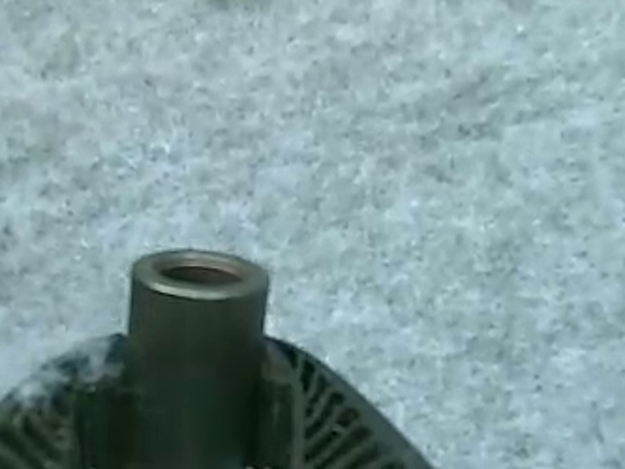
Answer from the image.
> What's the distance from my viewpoint to the dark sleeve at <192, 385>?
A. 520 millimeters
B. 111 millimeters
C. 240 millimeters
B
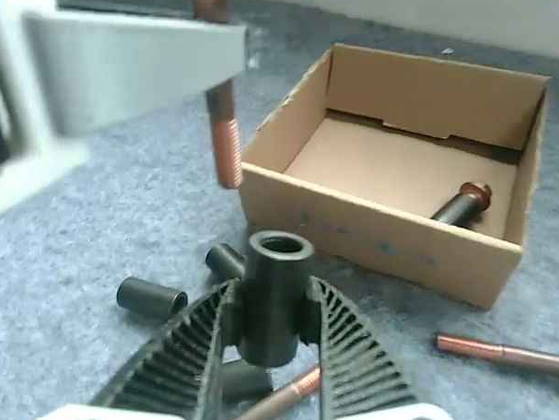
> What's the distance from my viewpoint to the box at <377, 239>?
A. 218 millimeters
B. 895 millimeters
C. 349 millimeters
D. 559 millimeters
A
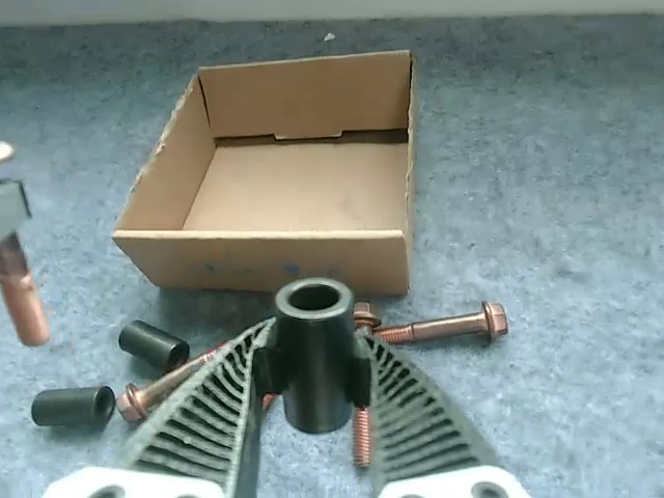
> What's the distance from my viewpoint to the black sleeve at <312, 387>?
A. 78 millimeters
B. 112 millimeters
B
